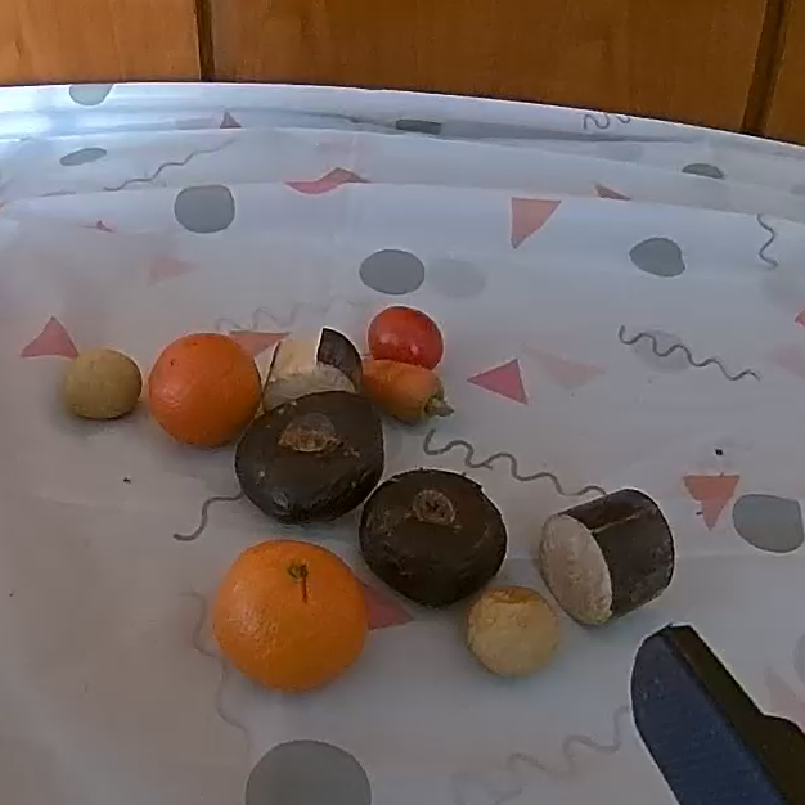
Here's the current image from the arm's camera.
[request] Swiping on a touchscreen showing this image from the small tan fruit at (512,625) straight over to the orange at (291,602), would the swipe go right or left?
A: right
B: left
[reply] B
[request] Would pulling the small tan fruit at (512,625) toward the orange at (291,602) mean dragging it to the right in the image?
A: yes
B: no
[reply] B
